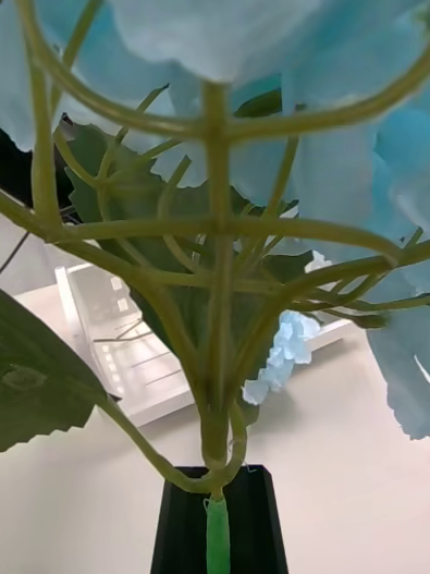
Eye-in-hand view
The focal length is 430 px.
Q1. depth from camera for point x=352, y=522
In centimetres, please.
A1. Point x=352, y=522 has a depth from the camera of 38.1 cm.

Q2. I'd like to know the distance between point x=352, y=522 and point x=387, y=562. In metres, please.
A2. Between point x=352, y=522 and point x=387, y=562, the distance is 0.039 m.

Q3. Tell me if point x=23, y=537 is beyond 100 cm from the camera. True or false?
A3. false

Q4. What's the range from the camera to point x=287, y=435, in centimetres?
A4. Point x=287, y=435 lies at roughly 47.0 cm from the camera.

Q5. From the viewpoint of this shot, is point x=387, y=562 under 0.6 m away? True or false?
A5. true

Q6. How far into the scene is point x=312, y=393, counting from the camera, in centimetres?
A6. Measured from the camera, point x=312, y=393 is 51.6 cm away.

